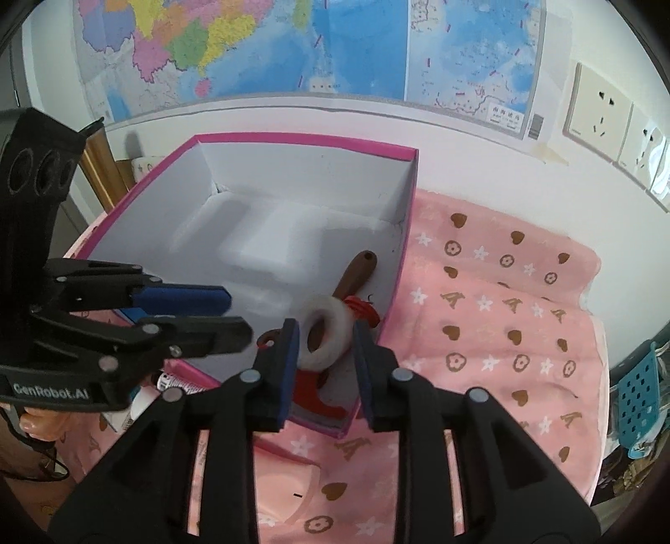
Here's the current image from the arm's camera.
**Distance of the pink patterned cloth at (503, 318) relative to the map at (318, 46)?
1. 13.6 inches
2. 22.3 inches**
1.

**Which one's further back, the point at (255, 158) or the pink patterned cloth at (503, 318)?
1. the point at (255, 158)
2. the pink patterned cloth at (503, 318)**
1.

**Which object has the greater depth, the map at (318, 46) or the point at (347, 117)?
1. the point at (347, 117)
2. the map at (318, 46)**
1.

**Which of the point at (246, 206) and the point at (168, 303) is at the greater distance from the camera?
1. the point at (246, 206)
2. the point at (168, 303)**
1.

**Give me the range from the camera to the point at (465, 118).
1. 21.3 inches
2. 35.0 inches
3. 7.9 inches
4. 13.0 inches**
3.

